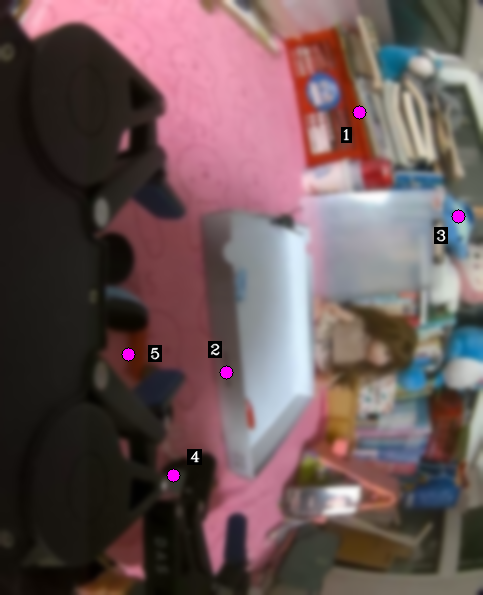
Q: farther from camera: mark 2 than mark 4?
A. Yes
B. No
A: A. Yes
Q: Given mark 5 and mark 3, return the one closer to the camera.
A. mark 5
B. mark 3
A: A. mark 5
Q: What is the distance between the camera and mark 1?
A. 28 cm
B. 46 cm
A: B. 46 cm
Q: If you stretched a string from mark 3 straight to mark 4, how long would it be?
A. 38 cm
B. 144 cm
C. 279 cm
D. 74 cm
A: D. 74 cm
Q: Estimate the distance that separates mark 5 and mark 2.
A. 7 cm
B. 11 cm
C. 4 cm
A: B. 11 cm
